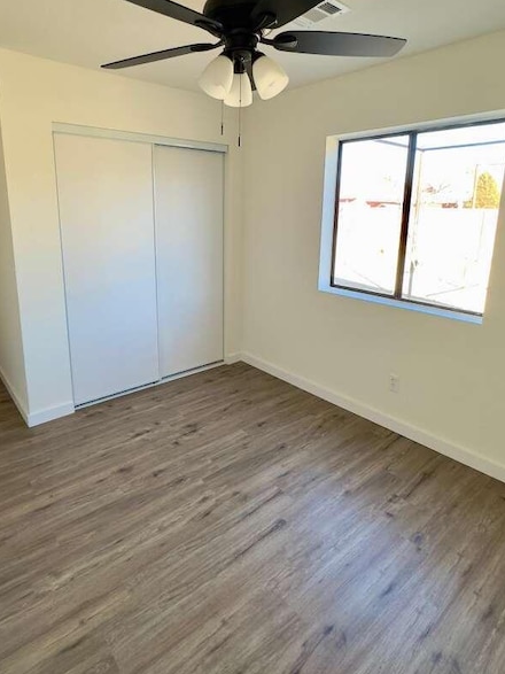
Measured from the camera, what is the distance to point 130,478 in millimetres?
2449

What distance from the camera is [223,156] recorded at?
11.4 ft

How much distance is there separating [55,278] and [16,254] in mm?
305

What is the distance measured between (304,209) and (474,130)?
1.28m

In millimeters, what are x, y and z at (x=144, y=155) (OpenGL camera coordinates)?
(-875, 1473, -2944)

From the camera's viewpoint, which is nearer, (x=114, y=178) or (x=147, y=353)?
(x=114, y=178)

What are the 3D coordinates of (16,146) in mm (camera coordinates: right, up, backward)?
(-1539, 1252, -2340)

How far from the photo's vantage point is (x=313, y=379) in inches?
139

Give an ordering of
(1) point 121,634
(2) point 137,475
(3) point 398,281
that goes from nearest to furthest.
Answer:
(1) point 121,634, (2) point 137,475, (3) point 398,281

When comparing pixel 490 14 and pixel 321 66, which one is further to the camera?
pixel 321 66

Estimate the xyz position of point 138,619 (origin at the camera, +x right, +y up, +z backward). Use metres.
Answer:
(-0.46, -1.09, -1.69)

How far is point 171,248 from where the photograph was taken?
335 centimetres

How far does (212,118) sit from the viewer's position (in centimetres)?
324

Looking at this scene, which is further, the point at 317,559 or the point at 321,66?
the point at 321,66

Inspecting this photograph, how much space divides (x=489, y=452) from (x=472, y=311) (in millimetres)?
865

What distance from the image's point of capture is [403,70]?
2387 millimetres

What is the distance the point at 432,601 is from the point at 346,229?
2.41m

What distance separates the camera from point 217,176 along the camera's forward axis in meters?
3.47

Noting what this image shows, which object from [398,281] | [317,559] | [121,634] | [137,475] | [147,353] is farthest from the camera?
[147,353]

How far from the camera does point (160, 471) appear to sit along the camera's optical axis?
98.8 inches

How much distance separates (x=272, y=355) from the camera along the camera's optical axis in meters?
3.87

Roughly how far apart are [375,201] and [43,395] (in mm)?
2919

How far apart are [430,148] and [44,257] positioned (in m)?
2.80
